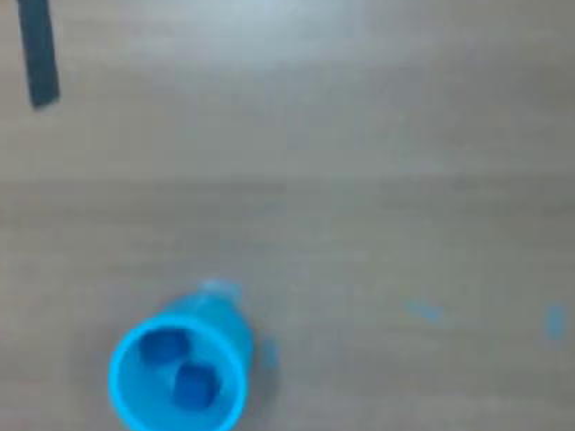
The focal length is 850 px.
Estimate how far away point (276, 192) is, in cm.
63.3
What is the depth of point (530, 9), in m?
0.579
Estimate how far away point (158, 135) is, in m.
0.633
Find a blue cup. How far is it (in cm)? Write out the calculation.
Pixel: (176, 378)
Opposite edges: (122, 419), (251, 335)
Apparent size = √((251 − 122)² + (419 − 335)²) = 154 px
Actual size ≈ 11.0 cm
Distance = focal length × actual size / apparent size = 850 × 11.0 / 154 = 60.7 cm
